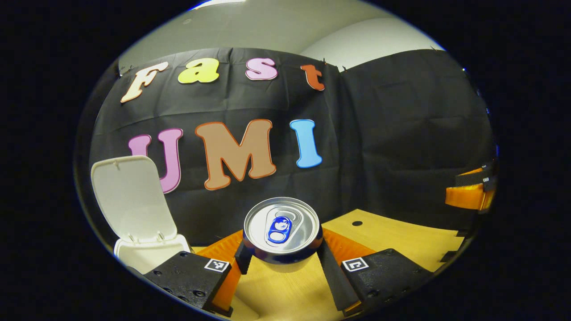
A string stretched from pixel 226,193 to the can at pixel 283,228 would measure 51 cm.
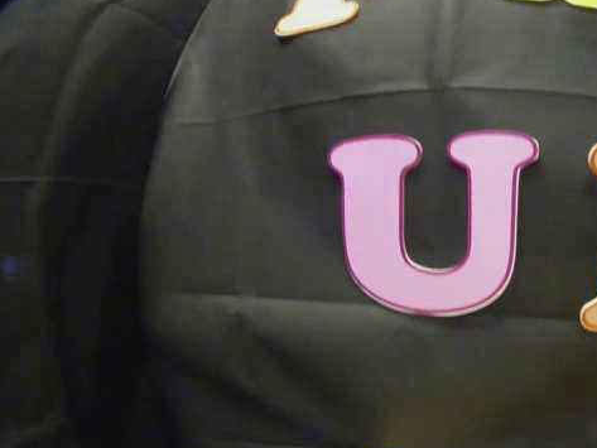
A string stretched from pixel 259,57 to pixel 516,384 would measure 81 cm.
